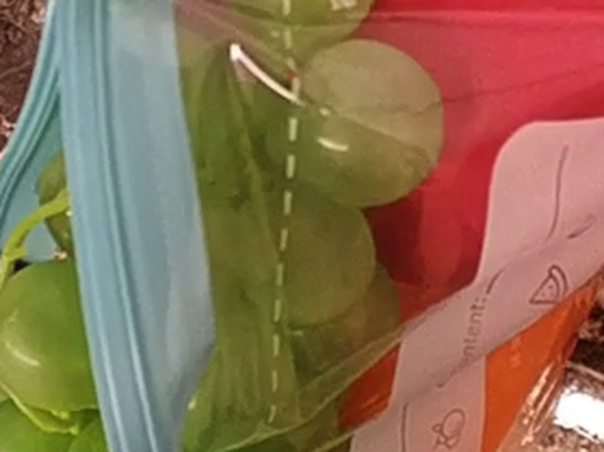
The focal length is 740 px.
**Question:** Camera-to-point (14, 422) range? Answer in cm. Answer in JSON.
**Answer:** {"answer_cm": 10.3}

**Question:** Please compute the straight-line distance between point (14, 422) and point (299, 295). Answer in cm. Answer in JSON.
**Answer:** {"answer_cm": 4.7}

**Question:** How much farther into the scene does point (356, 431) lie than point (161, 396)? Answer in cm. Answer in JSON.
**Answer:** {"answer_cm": 3.9}

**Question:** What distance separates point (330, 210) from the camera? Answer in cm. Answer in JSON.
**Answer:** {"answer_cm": 9.5}

